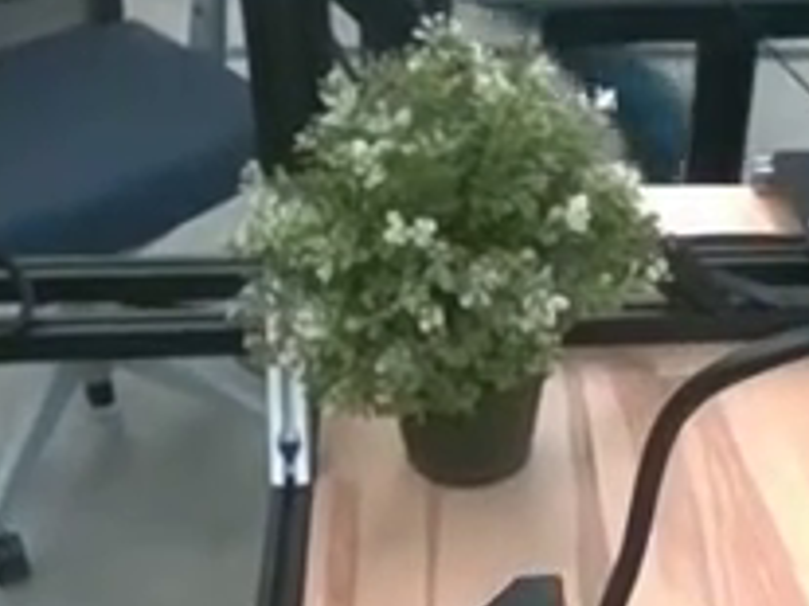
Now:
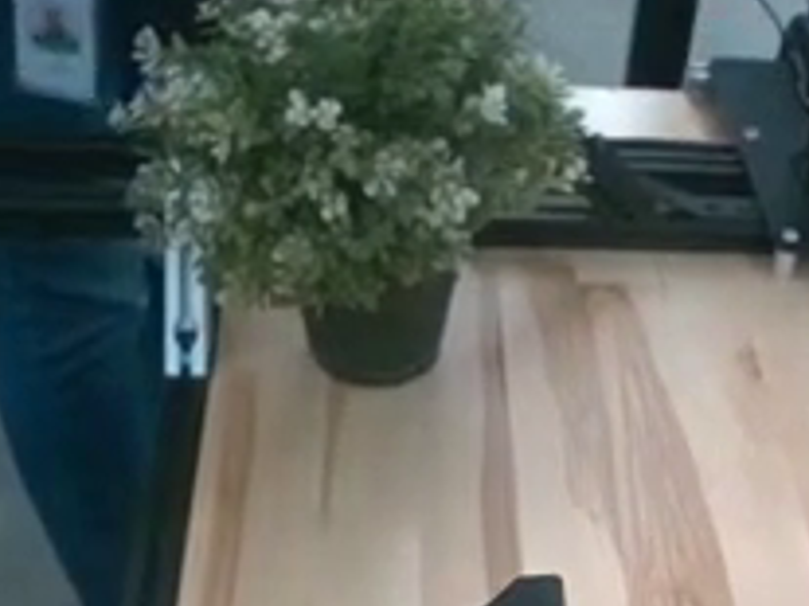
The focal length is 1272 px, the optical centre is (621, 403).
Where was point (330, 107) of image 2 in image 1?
[425, 225]
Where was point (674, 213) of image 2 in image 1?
[748, 304]
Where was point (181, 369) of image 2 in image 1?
[286, 479]
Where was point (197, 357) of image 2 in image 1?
[300, 467]
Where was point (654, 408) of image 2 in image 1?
[741, 495]
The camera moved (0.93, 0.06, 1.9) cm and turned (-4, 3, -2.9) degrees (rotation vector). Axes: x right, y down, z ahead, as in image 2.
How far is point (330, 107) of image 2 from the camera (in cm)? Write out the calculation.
Match in image 1: (425, 225)
Lens distortion: small
With the camera's turn undone = (425, 225) rotated by (4, -3, 2.9) degrees = (365, 120)
Parallax in x = 365 - 330 = 35 px
Pixels from centre = 365 - 621 = -256 px
Depth = (focal length * move right - pixels from centre * move ahead) / parallax = (1272 * 0.93 - (-256) * 1.9) / 35 = (1182.96 - (-486.4)) / 35 = 1669.36 / 35 = 47.7 cm
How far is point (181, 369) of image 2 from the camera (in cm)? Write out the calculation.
Match in image 1: (286, 479)
Lens distortion: small
With the camera's turn undone = (286, 479) rotated by (4, -3, 2.9) degrees = (213, 372)
Parallax in x = 213 - 181 = 32 px
Pixels from centre = 213 - 621 = -408 px
Depth = (focal length * move right - pixels from centre * move ahead) / parallax = (1272 * 0.93 - (-408) * 1.9) / 32 = (1182.96 - (-775.2)) / 32 = 1958.16 / 32 = 61.2 cm
